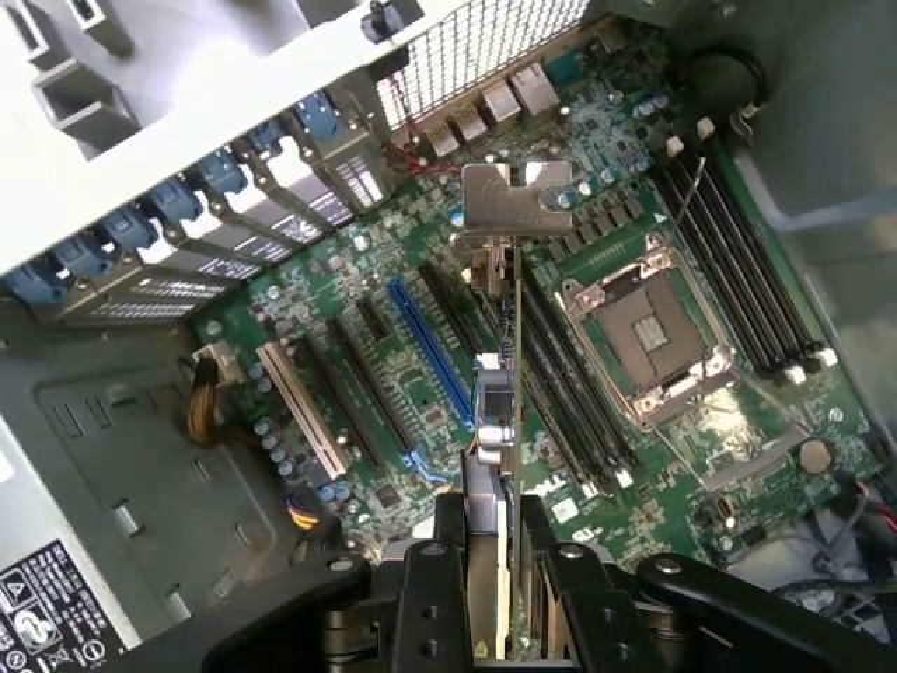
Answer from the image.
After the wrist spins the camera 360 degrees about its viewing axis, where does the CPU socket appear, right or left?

Right.

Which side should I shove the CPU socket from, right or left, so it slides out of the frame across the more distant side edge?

Right.

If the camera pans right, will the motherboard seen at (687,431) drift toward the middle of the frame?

Yes.

